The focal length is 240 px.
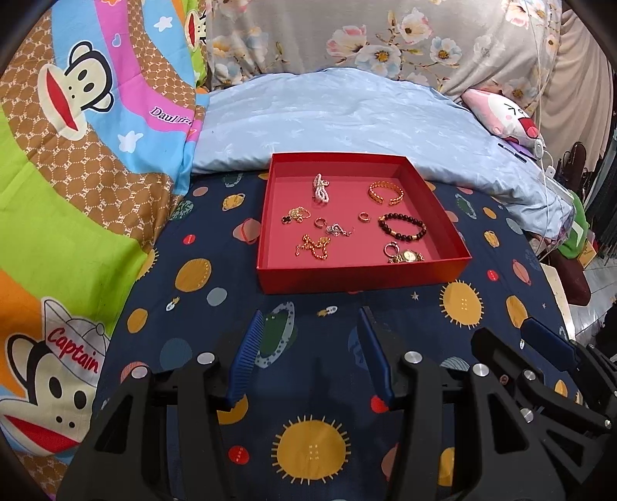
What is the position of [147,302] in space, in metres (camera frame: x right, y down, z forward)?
(-0.201, 0.065, 0.241)

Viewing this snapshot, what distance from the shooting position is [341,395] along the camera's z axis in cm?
18.7

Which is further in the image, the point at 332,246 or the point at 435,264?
the point at 332,246

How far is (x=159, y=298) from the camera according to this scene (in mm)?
247

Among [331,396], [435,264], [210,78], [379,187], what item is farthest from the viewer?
[210,78]

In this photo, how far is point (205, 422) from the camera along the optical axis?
0.047m

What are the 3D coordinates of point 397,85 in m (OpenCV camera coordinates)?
(0.407, -0.757, 0.843)

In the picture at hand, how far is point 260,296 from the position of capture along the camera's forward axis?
25.4 cm

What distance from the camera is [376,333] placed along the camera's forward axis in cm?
9.3

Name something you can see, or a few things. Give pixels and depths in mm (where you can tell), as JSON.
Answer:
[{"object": "dark bead bracelet", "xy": [402, 227]}, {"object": "pearl strand", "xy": [321, 188]}, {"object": "gold watch", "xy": [406, 256]}, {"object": "red shallow box", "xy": [358, 275], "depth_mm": 234}, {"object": "light blue pillow", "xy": [347, 119], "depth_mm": 527}, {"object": "pink plush toy", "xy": [501, 114]}]

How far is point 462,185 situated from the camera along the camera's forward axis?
41.8 cm

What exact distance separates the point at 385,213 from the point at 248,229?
0.204 meters

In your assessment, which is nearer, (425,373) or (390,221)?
(425,373)

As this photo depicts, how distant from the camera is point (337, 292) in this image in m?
0.258

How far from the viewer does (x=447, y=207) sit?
14.46 inches

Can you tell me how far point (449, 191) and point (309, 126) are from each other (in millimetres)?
334

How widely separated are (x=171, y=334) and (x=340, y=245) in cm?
23.2

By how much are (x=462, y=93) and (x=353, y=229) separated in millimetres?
1142
